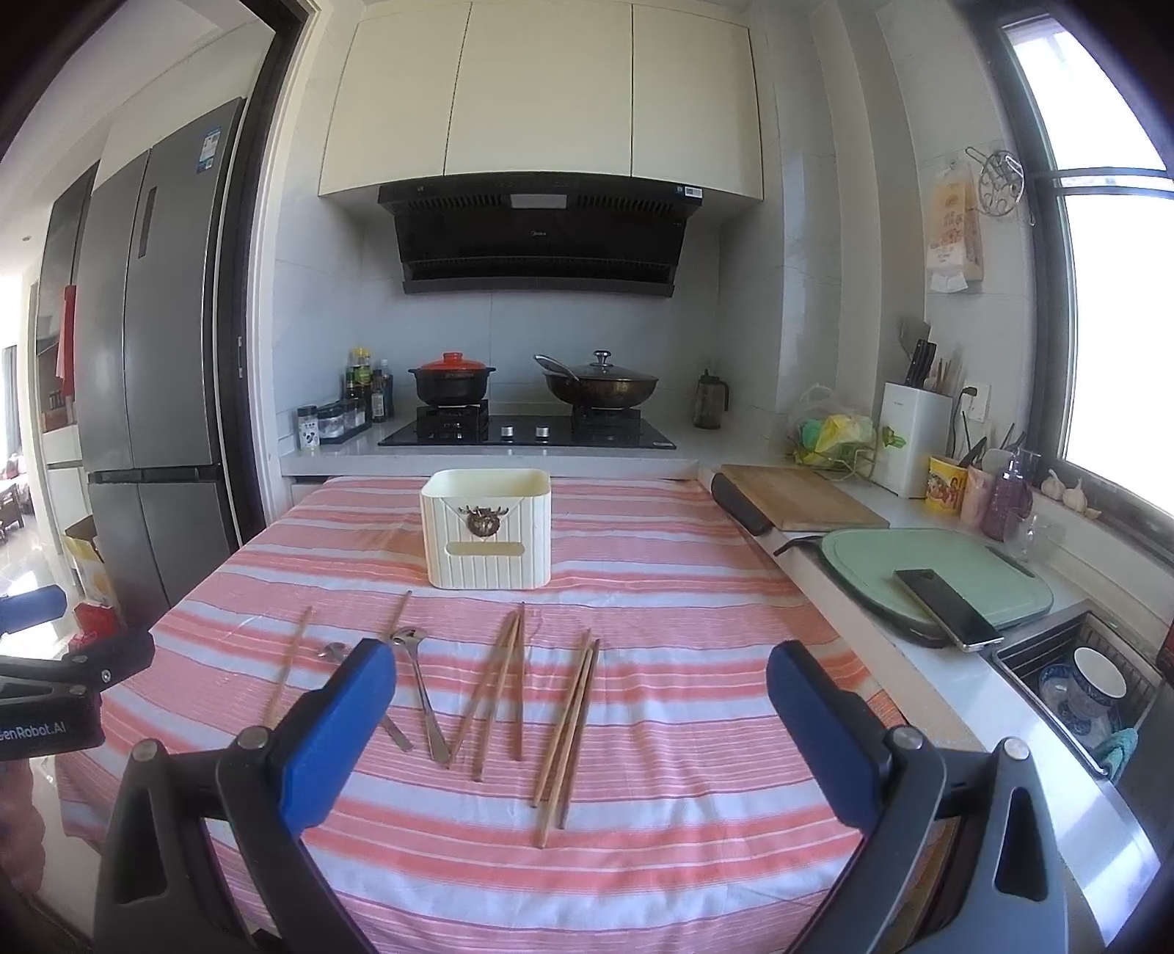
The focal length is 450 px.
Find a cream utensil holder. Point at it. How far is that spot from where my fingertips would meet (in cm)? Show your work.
Where the fingertips would meet: pixel (583, 631), depth ≈ 12.9 cm
Cream utensil holder: pixel (486, 521), depth ≈ 53.0 cm
Ahead = object depth − fingertip depth = 53.0 − 12.9 = 40.1 cm
Right of the fingertips ≈ -11.1 cm
Down from the fingertips ≈ -2.0 cm
Straight-line distance = √(ahead² + right² + down²) = √(40.1² + (-11.1)² + (-2.0)²) = 41.7 cm
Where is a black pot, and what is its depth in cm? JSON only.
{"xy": [450, 382], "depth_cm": 115.7}
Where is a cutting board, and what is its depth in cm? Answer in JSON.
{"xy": [792, 498], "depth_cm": 70.8}
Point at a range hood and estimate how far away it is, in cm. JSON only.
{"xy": [483, 230], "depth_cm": 114.9}
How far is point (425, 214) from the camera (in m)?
1.078
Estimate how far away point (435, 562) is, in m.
0.547
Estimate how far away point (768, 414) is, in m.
1.109
